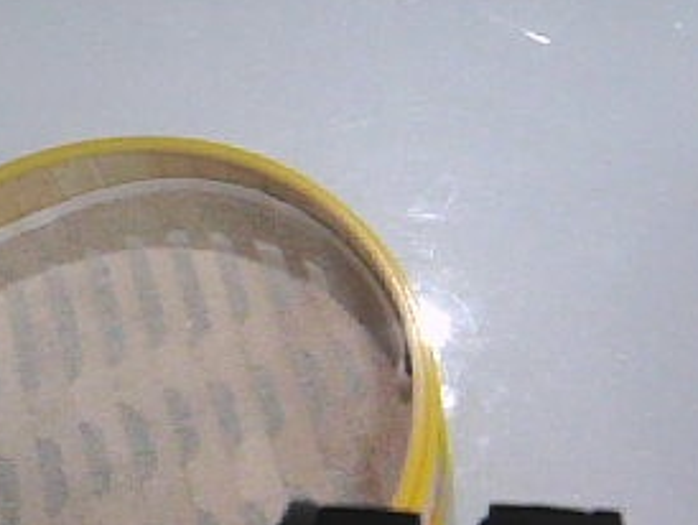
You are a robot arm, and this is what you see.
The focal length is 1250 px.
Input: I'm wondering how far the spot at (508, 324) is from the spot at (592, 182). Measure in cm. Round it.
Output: 8 centimeters
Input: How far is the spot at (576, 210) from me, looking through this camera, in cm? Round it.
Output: 51 centimeters
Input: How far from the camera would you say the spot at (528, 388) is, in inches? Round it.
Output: 19 inches
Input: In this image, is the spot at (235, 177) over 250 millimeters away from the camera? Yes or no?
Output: yes
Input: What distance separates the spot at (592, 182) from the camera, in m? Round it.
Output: 0.52 meters
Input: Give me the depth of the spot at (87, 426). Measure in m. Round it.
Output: 0.46 meters
